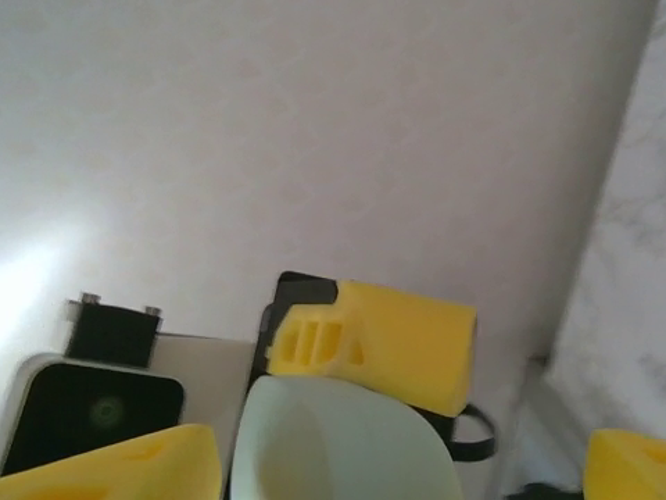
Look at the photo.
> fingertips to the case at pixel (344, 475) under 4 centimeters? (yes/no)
Yes.
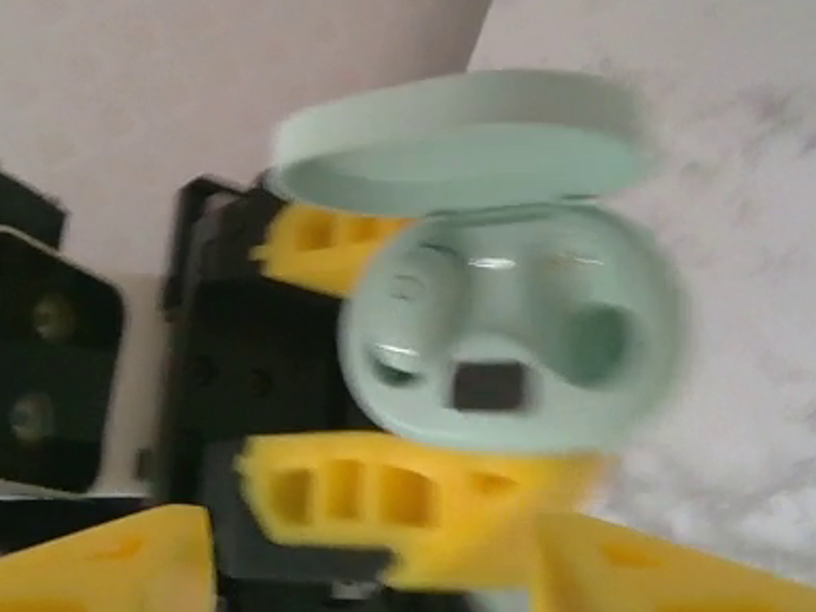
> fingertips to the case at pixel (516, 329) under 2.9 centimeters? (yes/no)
No.
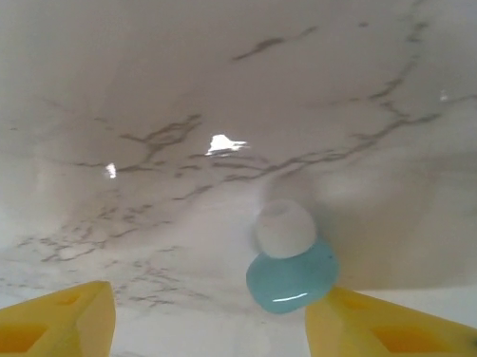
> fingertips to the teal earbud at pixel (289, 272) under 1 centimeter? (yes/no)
No.
